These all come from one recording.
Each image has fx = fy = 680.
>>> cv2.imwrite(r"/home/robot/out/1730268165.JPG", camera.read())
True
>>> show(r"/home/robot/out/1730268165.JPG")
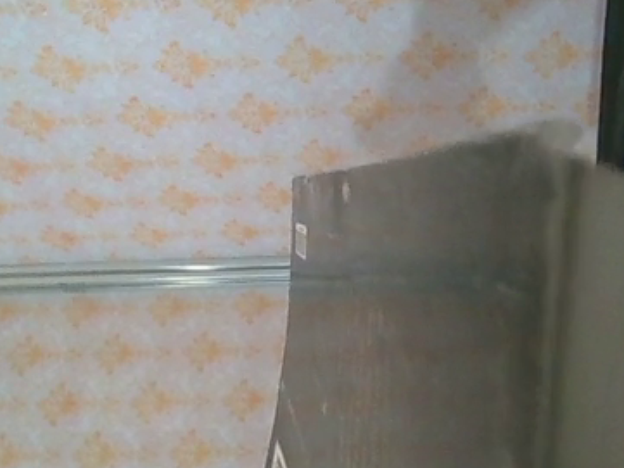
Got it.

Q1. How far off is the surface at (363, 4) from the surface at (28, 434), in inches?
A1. 26.6 in

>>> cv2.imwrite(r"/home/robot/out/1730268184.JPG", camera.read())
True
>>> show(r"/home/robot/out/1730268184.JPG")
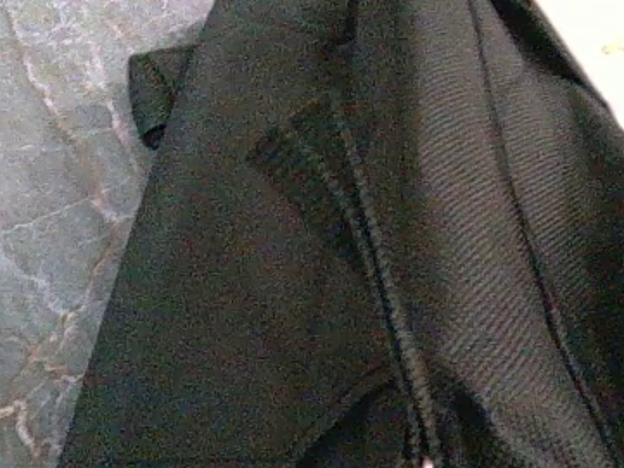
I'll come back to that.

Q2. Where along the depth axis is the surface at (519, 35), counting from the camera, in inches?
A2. 8.0 in

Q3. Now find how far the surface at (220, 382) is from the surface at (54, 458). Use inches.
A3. 2.4 in

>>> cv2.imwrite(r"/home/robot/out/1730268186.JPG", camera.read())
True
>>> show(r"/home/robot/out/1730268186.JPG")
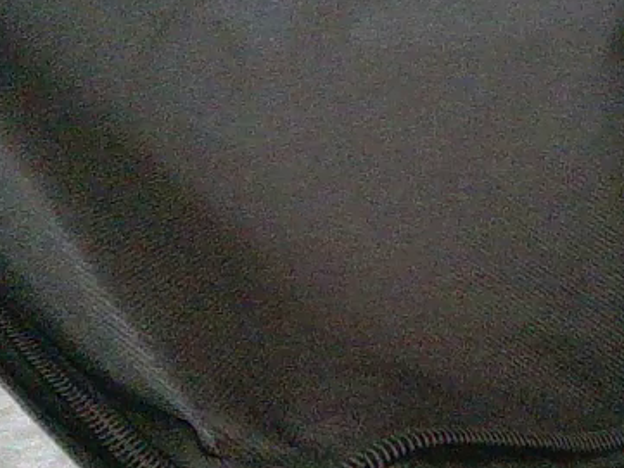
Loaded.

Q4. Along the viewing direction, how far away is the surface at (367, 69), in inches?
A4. 8.3 in

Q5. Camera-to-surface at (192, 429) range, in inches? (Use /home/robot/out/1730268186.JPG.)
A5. 7.3 in

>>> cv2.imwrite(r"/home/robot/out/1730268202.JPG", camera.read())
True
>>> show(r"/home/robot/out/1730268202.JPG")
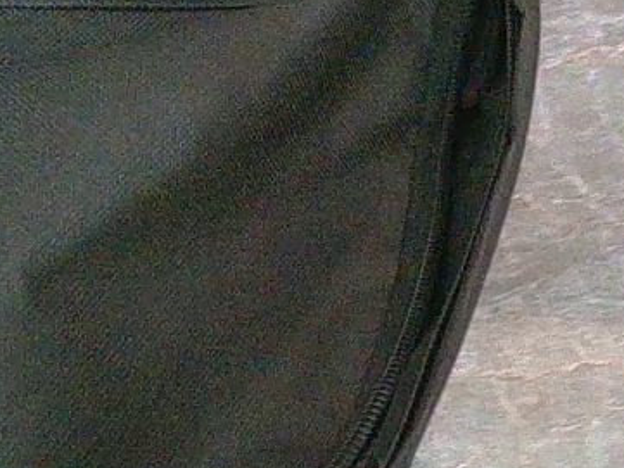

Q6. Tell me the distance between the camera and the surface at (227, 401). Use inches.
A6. 7.7 in

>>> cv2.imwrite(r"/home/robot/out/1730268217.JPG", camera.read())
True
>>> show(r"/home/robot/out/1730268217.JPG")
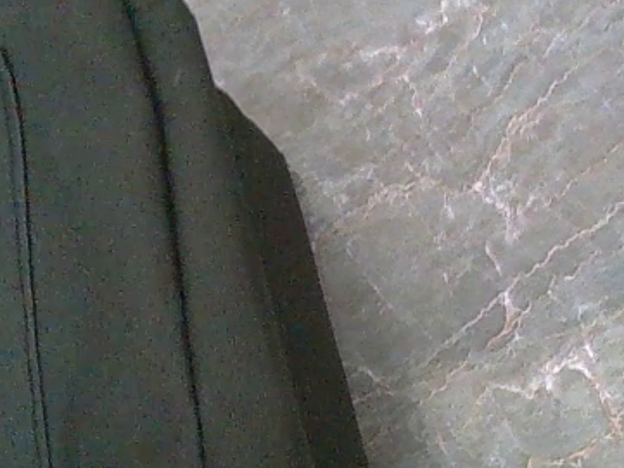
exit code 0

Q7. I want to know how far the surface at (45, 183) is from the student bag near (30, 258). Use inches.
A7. 0.7 in

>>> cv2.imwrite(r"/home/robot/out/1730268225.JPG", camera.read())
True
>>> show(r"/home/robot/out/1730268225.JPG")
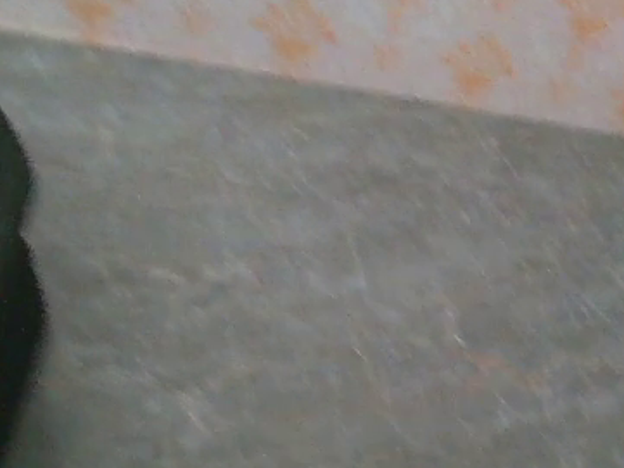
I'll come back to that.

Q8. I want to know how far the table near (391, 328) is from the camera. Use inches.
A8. 13.9 in

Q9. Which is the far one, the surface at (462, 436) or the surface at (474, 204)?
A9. The surface at (474, 204)

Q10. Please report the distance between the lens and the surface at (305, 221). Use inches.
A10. 16.0 in

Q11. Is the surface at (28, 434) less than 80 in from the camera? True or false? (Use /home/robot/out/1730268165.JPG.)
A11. True

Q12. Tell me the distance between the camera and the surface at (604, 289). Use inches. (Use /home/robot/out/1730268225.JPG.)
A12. 16.1 in

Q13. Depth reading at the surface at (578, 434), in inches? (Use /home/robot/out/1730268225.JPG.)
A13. 12.7 in

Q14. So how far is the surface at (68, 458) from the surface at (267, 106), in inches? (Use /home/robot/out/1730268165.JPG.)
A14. 20.1 in

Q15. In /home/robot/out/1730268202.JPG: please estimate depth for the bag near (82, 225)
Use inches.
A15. 7.8 in

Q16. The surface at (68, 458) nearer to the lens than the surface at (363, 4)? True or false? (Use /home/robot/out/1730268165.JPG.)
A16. False

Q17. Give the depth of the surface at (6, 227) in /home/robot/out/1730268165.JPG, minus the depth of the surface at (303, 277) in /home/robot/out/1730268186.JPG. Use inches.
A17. 28.8 in

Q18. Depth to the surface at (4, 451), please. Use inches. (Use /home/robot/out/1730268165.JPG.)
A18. 34.7 in

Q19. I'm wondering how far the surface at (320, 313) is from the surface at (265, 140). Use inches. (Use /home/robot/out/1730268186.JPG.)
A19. 2.3 in

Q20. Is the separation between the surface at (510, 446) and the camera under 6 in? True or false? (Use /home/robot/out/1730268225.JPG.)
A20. False

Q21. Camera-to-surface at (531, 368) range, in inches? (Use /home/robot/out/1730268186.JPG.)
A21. 7.1 in

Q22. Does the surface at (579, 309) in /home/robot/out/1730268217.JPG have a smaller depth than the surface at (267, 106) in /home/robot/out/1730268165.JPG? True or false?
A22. True

